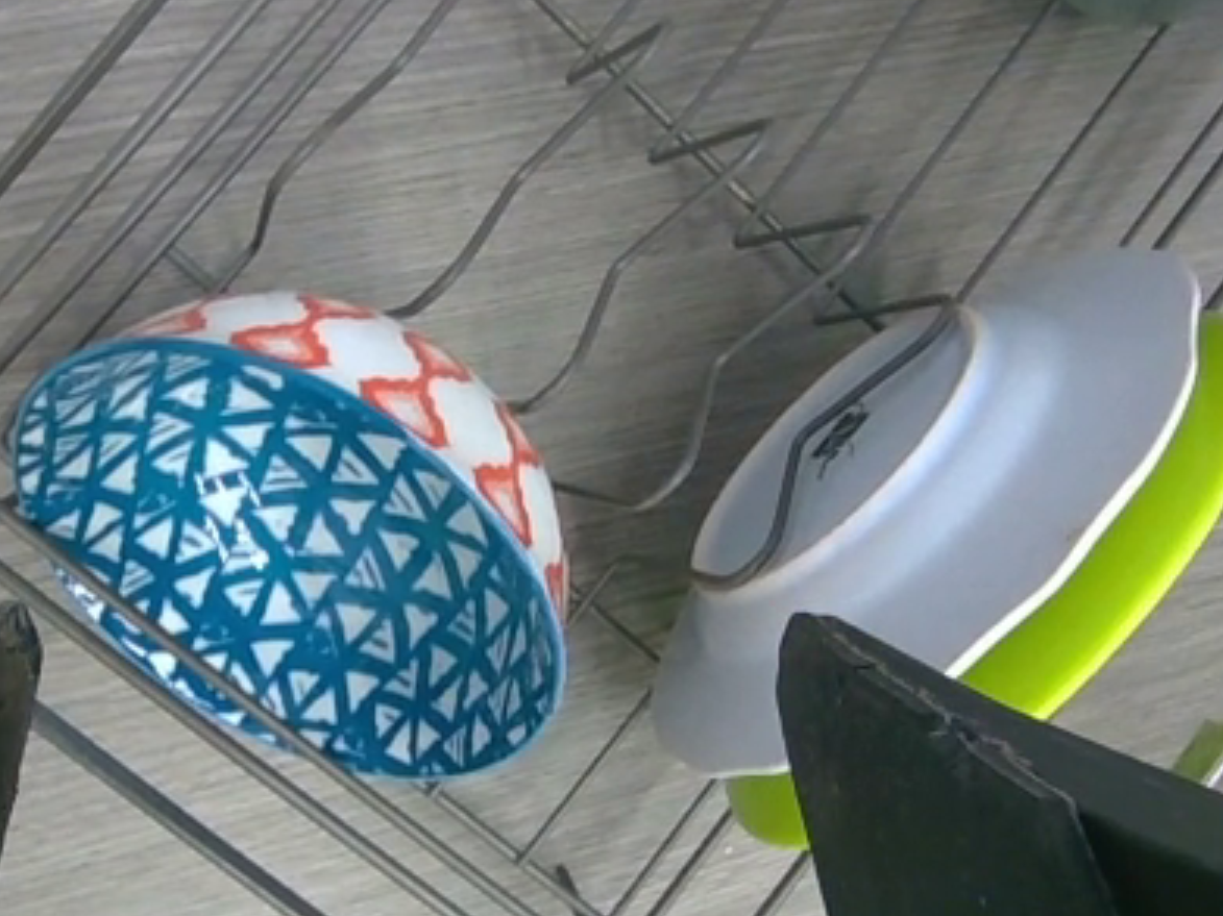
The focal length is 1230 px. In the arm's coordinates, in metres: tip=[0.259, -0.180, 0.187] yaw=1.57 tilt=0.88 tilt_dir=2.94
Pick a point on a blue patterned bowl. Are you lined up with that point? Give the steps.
Blue patterned bowl: at (233, 492)
Where the gripper would land if it went straight down: (280, 546)
Gap right in the image ≈ -0.011 m
Gap up in the image ≈ 0.013 m
Image right, in the arm's axes = (cos(yaw), sin(yaw)) = (cos(1.57), sin(1.57)) = (0.001, 1.000)
Image up, in the arm's axes = (-sin(yaw), cos(yaw)) = (-1.000, 0.001)
Move = gap right * image right + gap up * image up = -0.011 * (0.001, 1.000) + 0.013 * (-1.000, 0.001) = (-0.013, -0.011) m
Goal = tip + move = (0.259, -0.180) + (-0.013, -0.011) = (0.246, -0.191) m
Distance to move = sqrt((-0.013)^2 + (-0.011)^2) = 0.017 m
Lined up (within 0.02 m)? 0.017 < 0.02, so yes
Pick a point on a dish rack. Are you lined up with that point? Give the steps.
Dish rack: at (774, 107)
Where the gripper would land if it went straight down: (280, 546)
Gap right in the image ≈ 0.140 m
Gap up in the image ≈ 0.118 m
Image right, in the arm's axes = (cos(yaw), sin(yaw)) = (cos(1.57), sin(1.57)) = (0.001, 1.000)
Image up, in the arm's axes = (-sin(yaw), cos(yaw)) = (-1.000, 0.001)
Move = gap right * image right + gap up * image up = 0.140 * (0.001, 1.000) + 0.118 * (-1.000, 0.001) = (-0.118, 0.140) m
Goal = tip + move = (0.259, -0.180) + (-0.118, 0.140) = (0.141, -0.040) m
Distance to move = sqrt((-0.118)^2 + 0.140^2) = 0.183 m
Lined up (within 0.02 m)? 0.183 >= 0.02, so no
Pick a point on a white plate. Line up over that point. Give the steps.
White plate: at (961, 492)
Where the gripper would land if it went straight down: (280, 546)
Gap right in the image ≈ 0.113 m
Gap up in the image ≈ 0.014 m
Image right, in the arm's axes = (cos(yaw), sin(yaw)) = (cos(1.57), sin(1.57)) = (0.001, 1.000)
Image up, in the arm's axes = (-sin(yaw), cos(yaw)) = (-1.000, 0.001)
Move = gap right * image right + gap up * image up = 0.113 * (0.001, 1.000) + 0.014 * (-1.000, 0.001) = (-0.014, 0.113) m
Goal = tip + move = (0.259, -0.180) + (-0.014, 0.113) = (0.245, -0.067) m
Distance to move = sqrt((-0.014)^2 + 0.113^2) = 0.114 m
Lined up before the move (within 0.02 m)? 0.114 >= 0.02, so no
